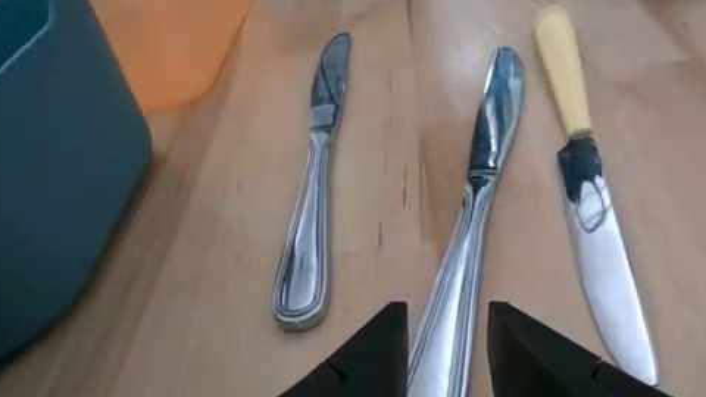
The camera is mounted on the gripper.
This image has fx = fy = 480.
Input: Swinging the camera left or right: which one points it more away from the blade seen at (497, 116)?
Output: left
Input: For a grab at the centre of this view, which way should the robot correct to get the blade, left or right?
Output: right
